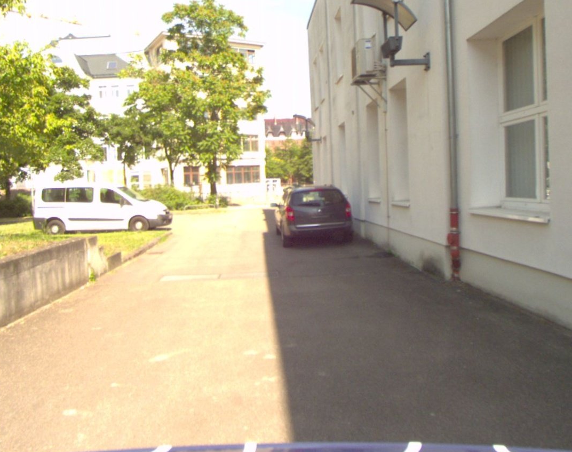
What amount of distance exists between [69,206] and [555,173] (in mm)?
15616

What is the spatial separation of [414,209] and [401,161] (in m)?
1.64

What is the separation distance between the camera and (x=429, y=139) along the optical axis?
299 inches

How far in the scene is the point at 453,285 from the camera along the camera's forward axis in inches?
289

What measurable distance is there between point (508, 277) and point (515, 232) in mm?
665

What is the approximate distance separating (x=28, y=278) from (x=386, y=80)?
739 cm

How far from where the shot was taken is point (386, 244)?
10519 mm

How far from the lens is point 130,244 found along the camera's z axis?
13.5 m

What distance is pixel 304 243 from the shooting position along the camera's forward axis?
13.2 meters

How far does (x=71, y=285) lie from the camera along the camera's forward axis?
753 cm

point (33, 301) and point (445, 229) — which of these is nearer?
point (33, 301)

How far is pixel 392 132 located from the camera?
9.78 m

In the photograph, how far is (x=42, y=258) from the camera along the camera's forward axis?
22.0 ft

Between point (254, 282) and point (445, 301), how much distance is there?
3.24 meters

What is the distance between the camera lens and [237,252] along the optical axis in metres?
12.6

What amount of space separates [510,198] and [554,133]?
209 centimetres

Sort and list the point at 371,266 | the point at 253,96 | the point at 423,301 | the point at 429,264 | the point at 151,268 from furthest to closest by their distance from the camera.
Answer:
the point at 253,96
the point at 151,268
the point at 371,266
the point at 429,264
the point at 423,301

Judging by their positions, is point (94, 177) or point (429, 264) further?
point (94, 177)

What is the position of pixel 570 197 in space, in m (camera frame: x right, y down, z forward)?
(2.55, -0.27, 4.59)

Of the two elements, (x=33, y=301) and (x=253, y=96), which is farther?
(x=253, y=96)

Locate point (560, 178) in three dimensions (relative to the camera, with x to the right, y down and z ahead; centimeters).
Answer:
(252, -45, 467)

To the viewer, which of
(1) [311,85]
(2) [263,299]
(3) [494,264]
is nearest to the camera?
(3) [494,264]

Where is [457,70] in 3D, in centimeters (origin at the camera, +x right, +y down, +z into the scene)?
(234, -216, 680)
